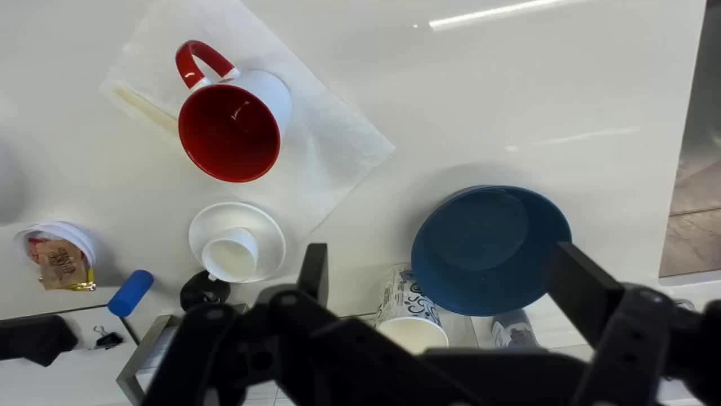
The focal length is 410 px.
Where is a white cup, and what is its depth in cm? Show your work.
Pixel: (228, 255)
Endpoints: (227, 229), (232, 282)
Span in pixels = sqrt((232 - 227)^2 + (282 - 229)^2) = 53 px
Physical span ≈ 6.6 cm
Depth = focal length * physical span / span in pixels = 410 * 6.6 / 53 = 51.1 cm
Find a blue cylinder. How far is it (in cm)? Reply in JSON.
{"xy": [124, 302], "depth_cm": 51.6}
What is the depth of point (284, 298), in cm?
11.6
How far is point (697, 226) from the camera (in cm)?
130.7
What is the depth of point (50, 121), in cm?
46.7
